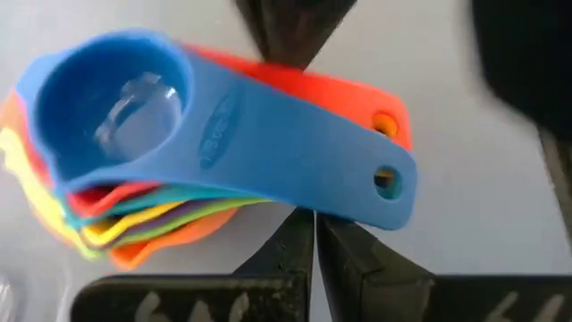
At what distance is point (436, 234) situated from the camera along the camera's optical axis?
0.145 metres

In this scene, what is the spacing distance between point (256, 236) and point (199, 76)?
0.317 ft

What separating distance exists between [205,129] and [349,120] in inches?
1.57

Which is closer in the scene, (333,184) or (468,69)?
(333,184)

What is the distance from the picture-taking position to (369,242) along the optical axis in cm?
7.2

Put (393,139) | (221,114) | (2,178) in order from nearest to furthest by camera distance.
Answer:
(221,114), (393,139), (2,178)

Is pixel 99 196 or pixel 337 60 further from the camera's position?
pixel 337 60

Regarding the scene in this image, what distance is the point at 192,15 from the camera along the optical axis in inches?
7.31

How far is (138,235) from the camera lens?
83 mm

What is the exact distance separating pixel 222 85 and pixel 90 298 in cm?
5.1

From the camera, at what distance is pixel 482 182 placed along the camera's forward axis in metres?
0.152

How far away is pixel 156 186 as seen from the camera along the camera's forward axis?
0.245 ft

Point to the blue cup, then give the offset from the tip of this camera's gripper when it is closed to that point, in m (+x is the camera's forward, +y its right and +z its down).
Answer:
[112,93], offset (-0.026, -0.061, -0.040)

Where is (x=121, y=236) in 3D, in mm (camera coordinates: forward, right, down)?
(81, -47, 21)

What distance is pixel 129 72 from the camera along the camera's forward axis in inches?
3.24

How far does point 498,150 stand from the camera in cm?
15.7

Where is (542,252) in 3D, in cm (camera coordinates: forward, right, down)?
(14.2, 12.6, 4.4)

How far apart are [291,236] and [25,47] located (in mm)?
218
